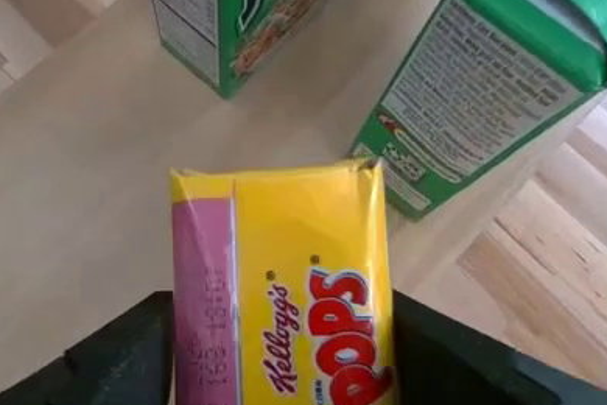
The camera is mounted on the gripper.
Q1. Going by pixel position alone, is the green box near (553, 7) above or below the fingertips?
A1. Above

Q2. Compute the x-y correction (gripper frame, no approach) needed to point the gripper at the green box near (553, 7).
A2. Right: 2.3 in, up: 2.4 in

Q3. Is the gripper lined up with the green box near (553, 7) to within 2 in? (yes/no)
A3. No

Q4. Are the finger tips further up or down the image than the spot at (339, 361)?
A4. Up

